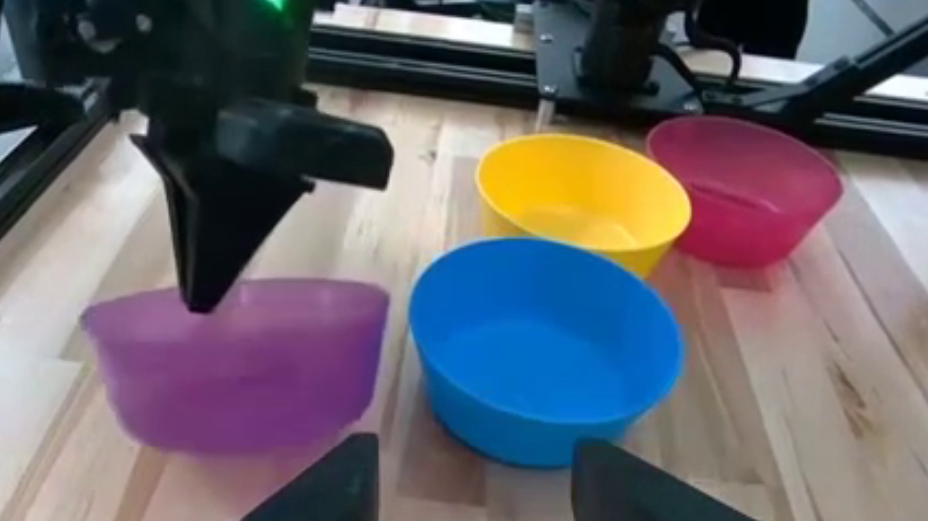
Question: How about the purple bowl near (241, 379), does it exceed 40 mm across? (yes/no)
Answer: Yes

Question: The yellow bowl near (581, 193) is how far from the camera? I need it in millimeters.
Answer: 448

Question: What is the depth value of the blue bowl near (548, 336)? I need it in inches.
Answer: 14.8

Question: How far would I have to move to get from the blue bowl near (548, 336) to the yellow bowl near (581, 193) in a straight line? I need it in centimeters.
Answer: 12.1

